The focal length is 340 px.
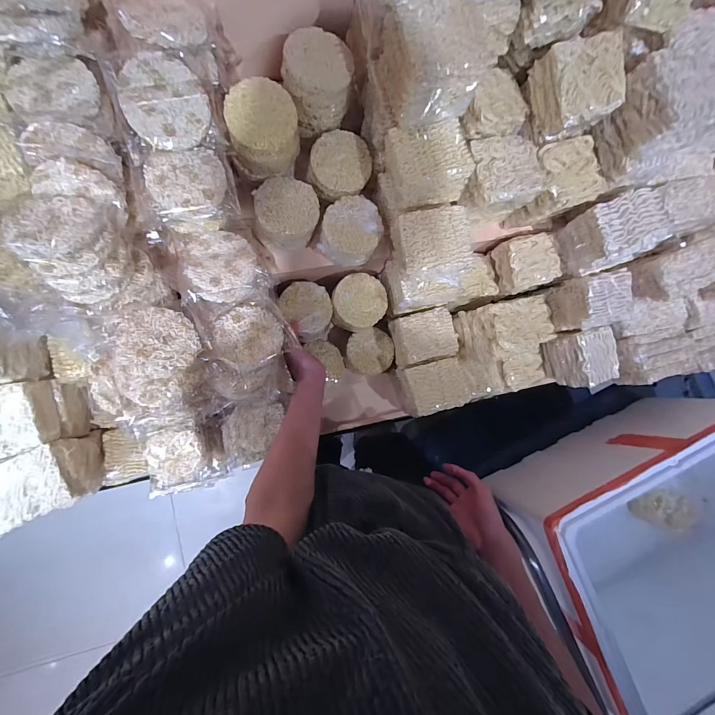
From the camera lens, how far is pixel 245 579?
0.309 meters

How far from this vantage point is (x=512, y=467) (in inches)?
36.73

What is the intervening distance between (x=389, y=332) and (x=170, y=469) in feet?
1.787

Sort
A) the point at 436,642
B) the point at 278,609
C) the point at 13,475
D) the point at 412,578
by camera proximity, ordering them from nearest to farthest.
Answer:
the point at 436,642
the point at 278,609
the point at 412,578
the point at 13,475

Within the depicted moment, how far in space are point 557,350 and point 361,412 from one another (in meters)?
0.503

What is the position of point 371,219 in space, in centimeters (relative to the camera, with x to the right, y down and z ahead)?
(2.6, -25.8, 64.3)

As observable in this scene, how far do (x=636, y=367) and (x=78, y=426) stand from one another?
47.37 inches

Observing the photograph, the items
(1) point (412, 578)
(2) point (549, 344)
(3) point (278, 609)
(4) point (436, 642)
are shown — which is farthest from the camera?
(2) point (549, 344)

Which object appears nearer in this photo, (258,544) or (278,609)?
(278,609)

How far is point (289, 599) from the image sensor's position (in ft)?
1.056

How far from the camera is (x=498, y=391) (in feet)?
2.799

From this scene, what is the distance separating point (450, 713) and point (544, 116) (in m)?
0.784

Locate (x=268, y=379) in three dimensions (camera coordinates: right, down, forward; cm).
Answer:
(-15.6, 3.8, 60.4)

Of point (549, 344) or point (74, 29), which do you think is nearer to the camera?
point (74, 29)

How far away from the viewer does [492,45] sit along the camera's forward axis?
0.581 meters

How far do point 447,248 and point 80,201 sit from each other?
564 mm

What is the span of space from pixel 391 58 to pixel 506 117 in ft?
0.726

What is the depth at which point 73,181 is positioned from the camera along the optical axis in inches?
19.46

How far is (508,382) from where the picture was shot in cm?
86.9

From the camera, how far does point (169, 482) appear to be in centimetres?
67.2

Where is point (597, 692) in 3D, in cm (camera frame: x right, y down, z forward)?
(47.1, 65.6, 67.6)

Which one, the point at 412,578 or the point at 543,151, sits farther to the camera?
the point at 543,151

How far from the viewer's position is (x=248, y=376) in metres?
0.587
